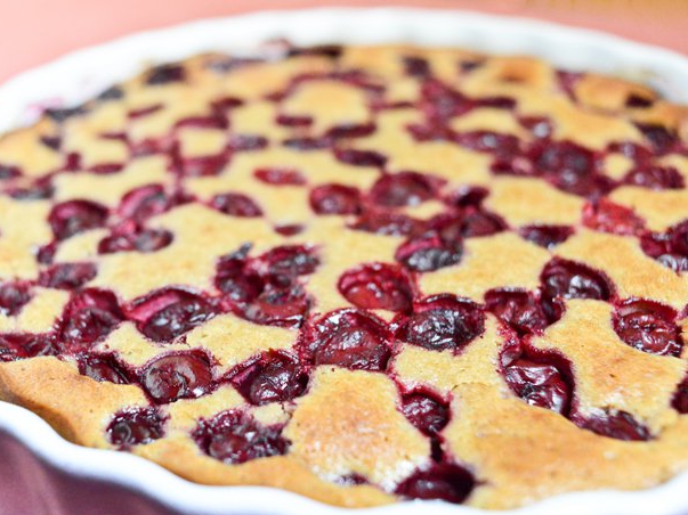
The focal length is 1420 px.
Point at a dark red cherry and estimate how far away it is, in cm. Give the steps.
Pixel: (237, 438)
Edges: (192, 432), (290, 443)
Apparent span = √((290 − 192)² + (443 − 432)²) = 99 px
Physical span ≈ 2.2 cm
Distance = focal length × physical span ÷ apparent span = 1420 × 2.2 ÷ 99 = 31.6 cm
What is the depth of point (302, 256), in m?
0.379
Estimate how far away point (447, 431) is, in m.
0.315
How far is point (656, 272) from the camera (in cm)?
36.4
